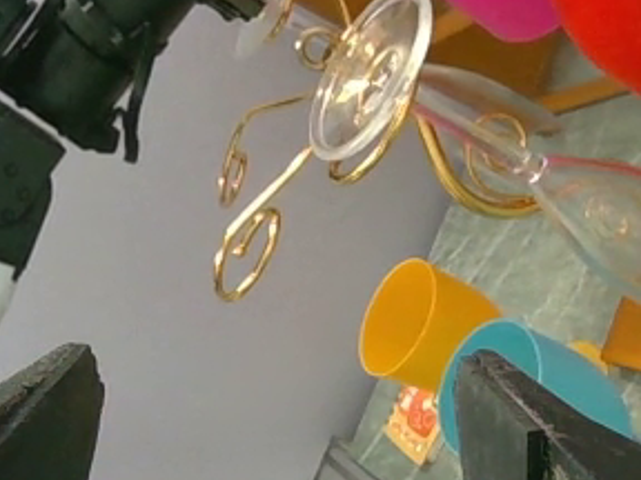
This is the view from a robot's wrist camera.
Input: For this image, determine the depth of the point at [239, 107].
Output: Looks like 84.2 cm.
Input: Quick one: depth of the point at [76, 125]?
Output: About 47.4 cm from the camera.
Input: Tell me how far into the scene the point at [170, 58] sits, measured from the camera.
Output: Roughly 81.3 cm.
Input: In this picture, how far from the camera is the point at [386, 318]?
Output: 62.9 cm.
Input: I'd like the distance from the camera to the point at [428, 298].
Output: I'd estimate 62.0 cm.
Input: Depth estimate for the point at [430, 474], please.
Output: I'd estimate 76.8 cm.
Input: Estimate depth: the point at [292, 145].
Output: Estimated at 86.5 cm.
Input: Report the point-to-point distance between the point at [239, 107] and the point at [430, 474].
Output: Looks like 38.4 cm.
